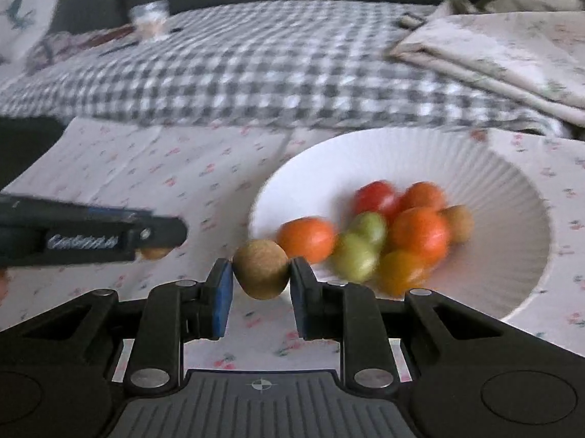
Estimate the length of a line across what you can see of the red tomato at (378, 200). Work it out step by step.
Real size ≈ 3.2 cm
Endpoints: (354, 194), (397, 205)
Size in pixels = √((397 - 354)² + (205 - 194)²) = 44 px
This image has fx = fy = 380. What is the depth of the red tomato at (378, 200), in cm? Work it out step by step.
Distance = focal length · real size / size in pixels = 380 · 3.2 / 44 = 27.6 cm
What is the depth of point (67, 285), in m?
0.289
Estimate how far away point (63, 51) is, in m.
0.892
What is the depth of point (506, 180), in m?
0.251
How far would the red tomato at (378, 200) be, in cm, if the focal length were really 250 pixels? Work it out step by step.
Distance = focal length · real size / size in pixels = 250 · 3.2 / 44 = 18.2 cm
